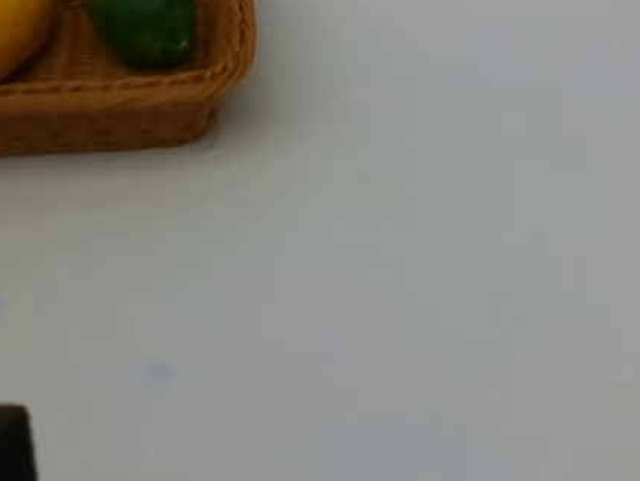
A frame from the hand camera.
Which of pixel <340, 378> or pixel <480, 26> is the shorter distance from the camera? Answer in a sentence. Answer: Comparing pixel <340, 378> and pixel <480, 26>, the smaller distance from the camera belongs to pixel <340, 378>.
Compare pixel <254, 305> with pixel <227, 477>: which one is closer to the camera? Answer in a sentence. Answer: Looking at pixel <254, 305> and pixel <227, 477>, the camera sits closer to pixel <227, 477>.
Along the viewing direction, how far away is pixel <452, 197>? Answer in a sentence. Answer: By my estimate, pixel <452, 197> is 51.4cm from the camera.
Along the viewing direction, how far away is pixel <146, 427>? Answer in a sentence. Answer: The estimated depth of pixel <146, 427> from the camera is 41.7cm.
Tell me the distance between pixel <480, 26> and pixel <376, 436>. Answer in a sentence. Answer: Going straight from pixel <480, 26> to pixel <376, 436> covers 33.1cm.
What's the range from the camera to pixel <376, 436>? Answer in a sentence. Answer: The camera sees pixel <376, 436> at a depth of 41.2cm.
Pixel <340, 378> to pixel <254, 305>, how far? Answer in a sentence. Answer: From pixel <340, 378> to pixel <254, 305> it is 6.2cm.
